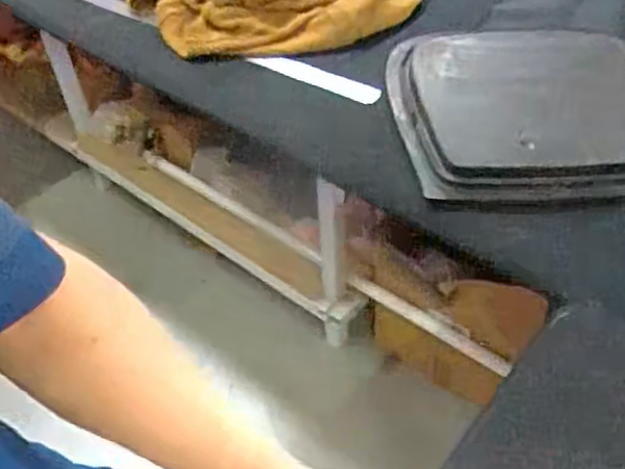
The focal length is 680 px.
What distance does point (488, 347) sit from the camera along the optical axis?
1357 mm

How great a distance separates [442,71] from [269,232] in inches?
27.07

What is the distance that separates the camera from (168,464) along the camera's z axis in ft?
1.599

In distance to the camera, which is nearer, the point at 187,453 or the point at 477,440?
the point at 187,453

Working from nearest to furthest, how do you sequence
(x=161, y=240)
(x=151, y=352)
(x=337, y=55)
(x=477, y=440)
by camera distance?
(x=151, y=352), (x=477, y=440), (x=337, y=55), (x=161, y=240)

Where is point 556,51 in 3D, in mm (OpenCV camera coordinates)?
(409, -308, 1123)

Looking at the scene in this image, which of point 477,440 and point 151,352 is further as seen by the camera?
point 477,440

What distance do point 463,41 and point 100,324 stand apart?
2.964 feet

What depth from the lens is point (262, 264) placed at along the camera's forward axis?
5.444ft

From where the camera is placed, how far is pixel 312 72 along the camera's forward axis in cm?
123.9

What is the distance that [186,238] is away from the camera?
1808 mm

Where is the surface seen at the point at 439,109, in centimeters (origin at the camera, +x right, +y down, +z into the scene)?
(20.5, -20.3, 109.1)

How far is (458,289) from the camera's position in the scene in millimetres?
1260

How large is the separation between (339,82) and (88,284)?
863 millimetres

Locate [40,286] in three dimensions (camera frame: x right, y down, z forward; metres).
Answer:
(-0.140, 0.026, 0.356)

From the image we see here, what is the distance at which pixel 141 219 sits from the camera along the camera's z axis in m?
1.874

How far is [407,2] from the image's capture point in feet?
4.203

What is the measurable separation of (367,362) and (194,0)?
890 mm

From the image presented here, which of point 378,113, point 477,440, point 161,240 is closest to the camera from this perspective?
point 477,440

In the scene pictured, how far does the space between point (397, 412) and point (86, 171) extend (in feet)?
3.576

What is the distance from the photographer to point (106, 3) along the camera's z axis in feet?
4.676

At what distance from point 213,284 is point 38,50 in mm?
799
